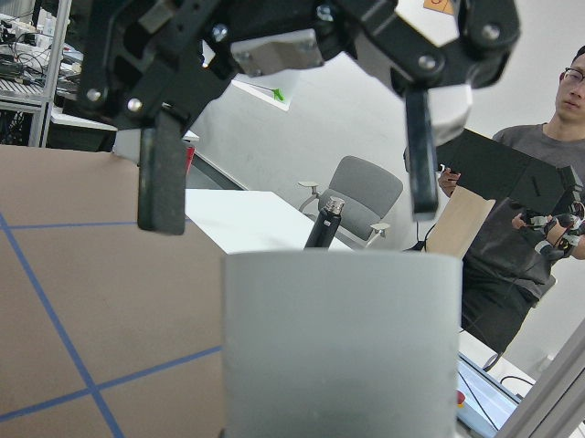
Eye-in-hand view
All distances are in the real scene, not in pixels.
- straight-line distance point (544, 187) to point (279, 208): 36.3 in
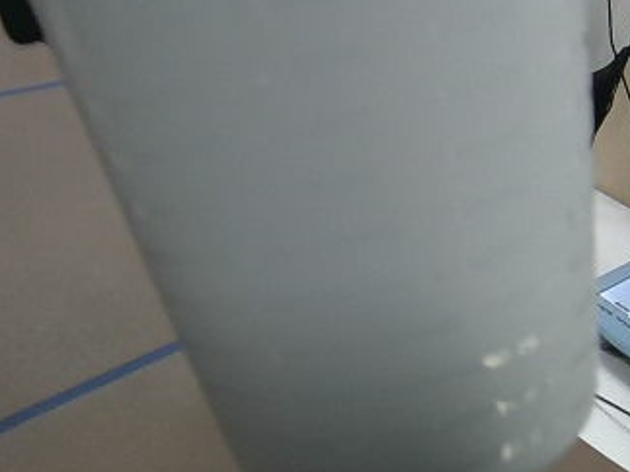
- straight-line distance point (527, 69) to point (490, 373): 1.5 in
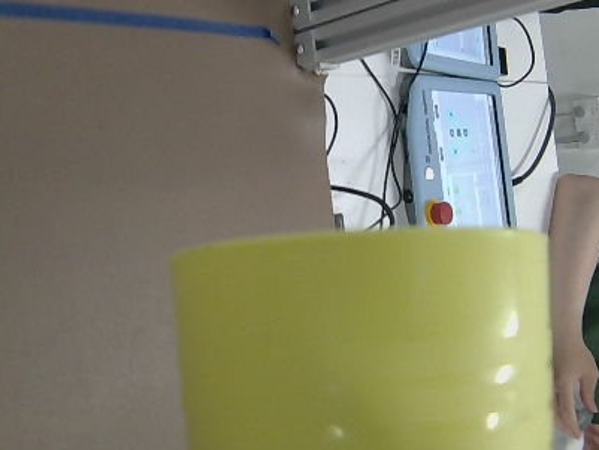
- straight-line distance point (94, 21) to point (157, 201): 4.9 in
